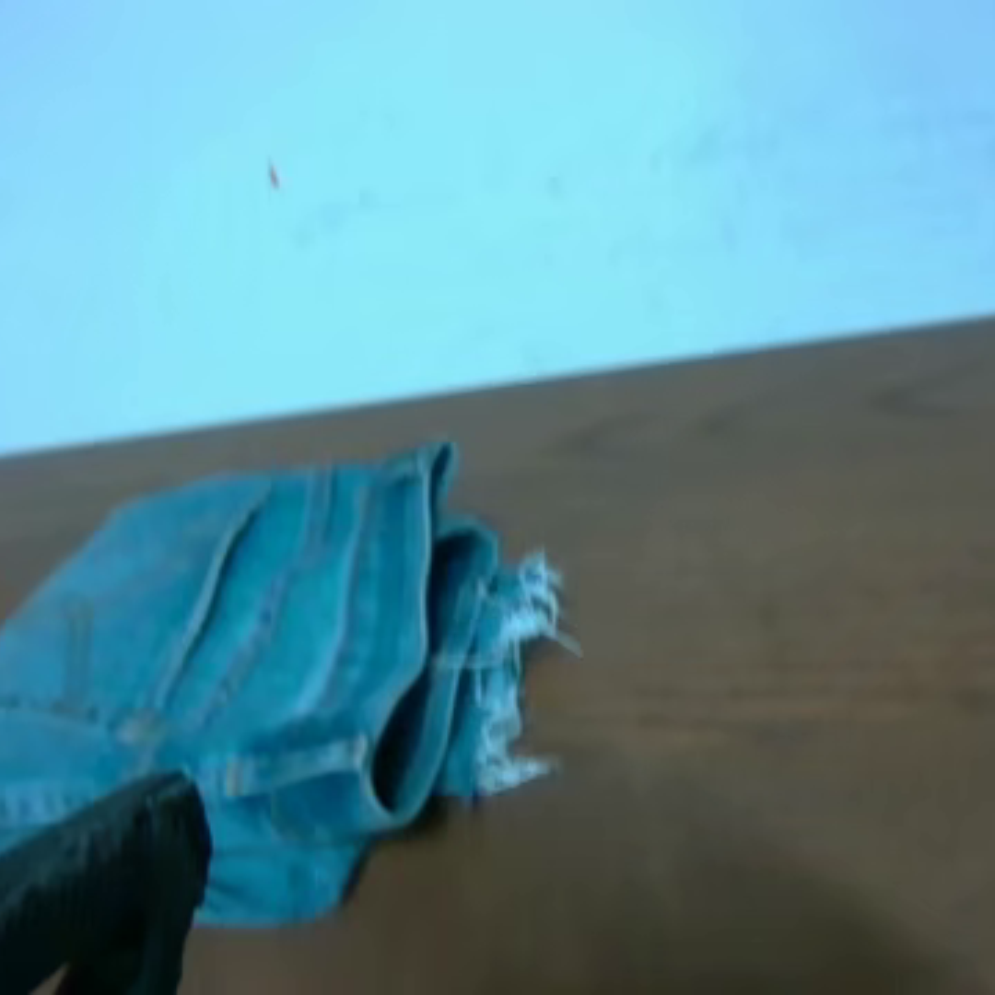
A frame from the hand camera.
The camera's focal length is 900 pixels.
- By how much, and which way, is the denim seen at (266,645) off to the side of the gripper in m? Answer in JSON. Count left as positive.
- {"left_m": 0.149}
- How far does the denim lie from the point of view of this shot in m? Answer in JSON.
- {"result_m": 0.365}
